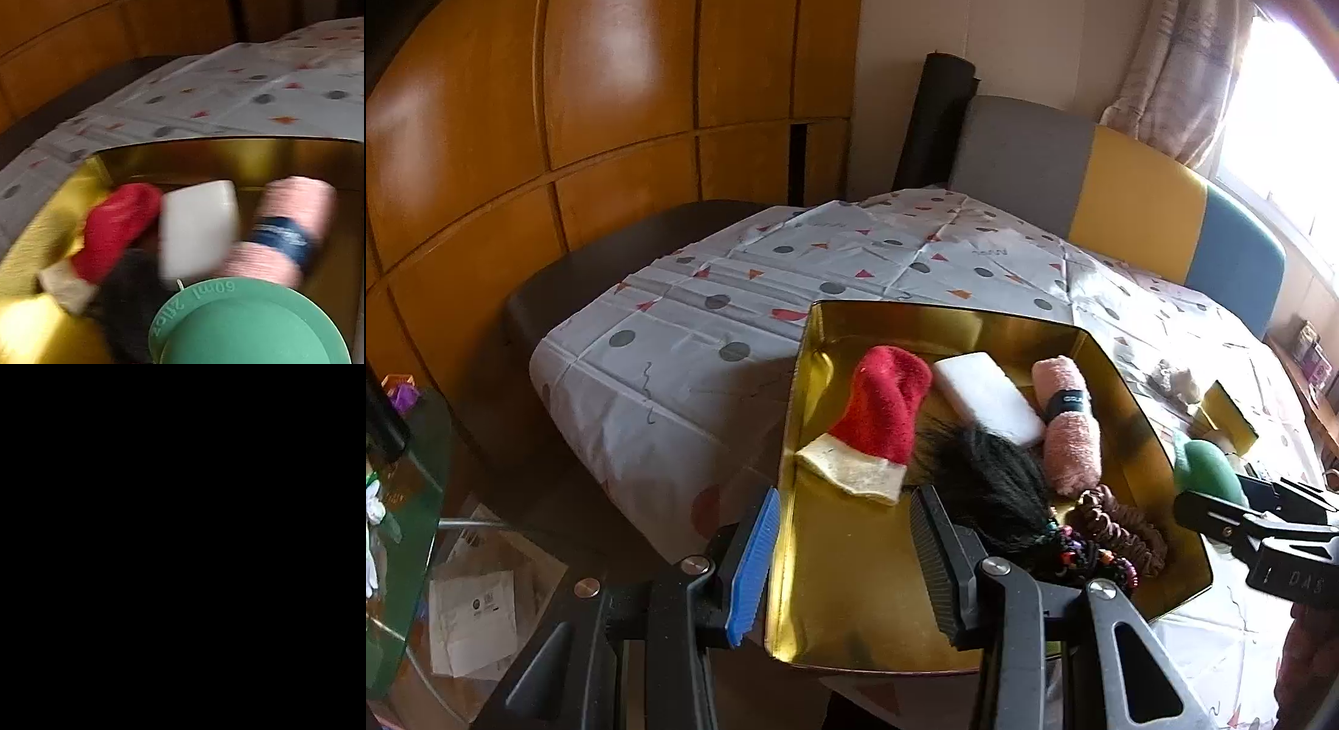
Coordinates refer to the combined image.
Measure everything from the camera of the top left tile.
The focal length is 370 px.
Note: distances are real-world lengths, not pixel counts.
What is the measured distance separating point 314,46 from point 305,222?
56.1cm

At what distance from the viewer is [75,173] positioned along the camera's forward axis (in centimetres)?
36.5

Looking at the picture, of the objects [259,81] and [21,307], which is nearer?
[21,307]

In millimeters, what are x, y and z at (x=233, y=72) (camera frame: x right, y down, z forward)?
(82, -195, 618)

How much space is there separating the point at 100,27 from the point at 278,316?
3.341 feet

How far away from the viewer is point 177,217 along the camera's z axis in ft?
0.959

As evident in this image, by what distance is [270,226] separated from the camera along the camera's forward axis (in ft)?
0.744

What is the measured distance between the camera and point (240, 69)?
619 mm

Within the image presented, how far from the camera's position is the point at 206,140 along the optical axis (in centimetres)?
33.0

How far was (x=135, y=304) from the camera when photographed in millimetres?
222

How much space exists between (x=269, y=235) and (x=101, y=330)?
14.6cm

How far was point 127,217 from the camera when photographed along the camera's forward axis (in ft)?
1.057

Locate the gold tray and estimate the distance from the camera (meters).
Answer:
(20, 334), 0.278 meters

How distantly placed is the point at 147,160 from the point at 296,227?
0.192m

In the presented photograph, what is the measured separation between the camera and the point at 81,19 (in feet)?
2.990

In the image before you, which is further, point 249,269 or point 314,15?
point 314,15

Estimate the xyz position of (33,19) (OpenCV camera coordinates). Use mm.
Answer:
(-396, -439, 831)

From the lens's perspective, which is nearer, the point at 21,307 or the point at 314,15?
the point at 21,307
